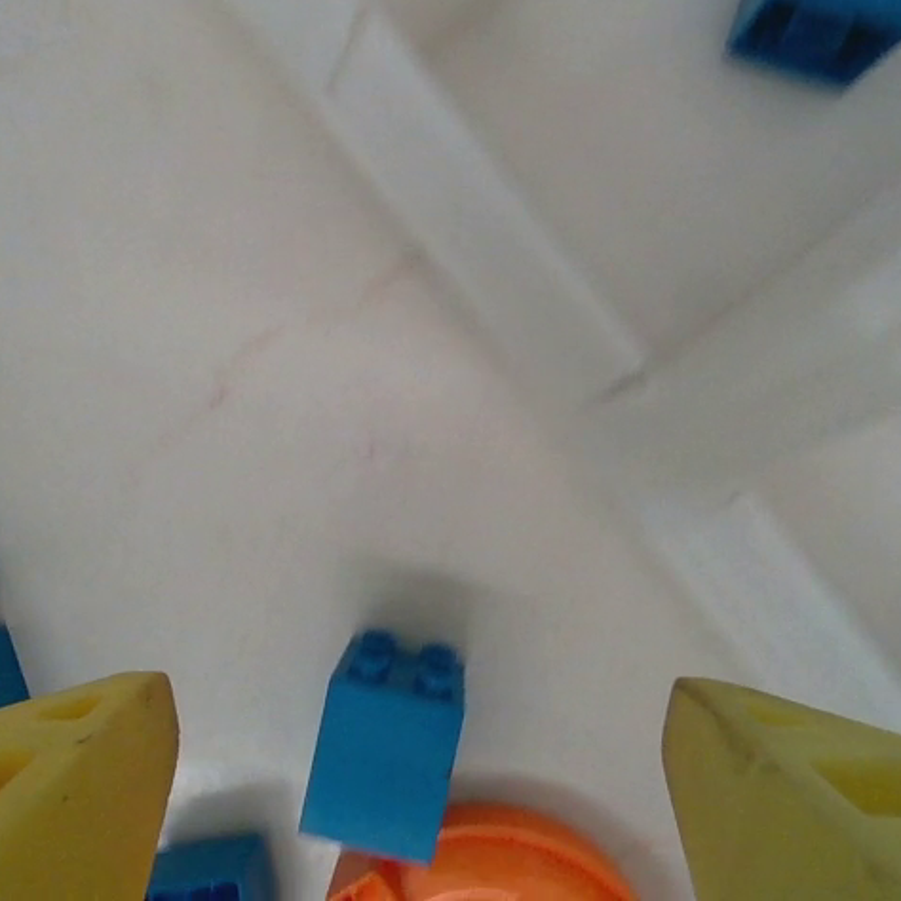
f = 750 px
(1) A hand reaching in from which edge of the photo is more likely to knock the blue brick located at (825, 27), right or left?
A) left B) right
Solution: B
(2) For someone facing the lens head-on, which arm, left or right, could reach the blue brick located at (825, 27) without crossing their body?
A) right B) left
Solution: B
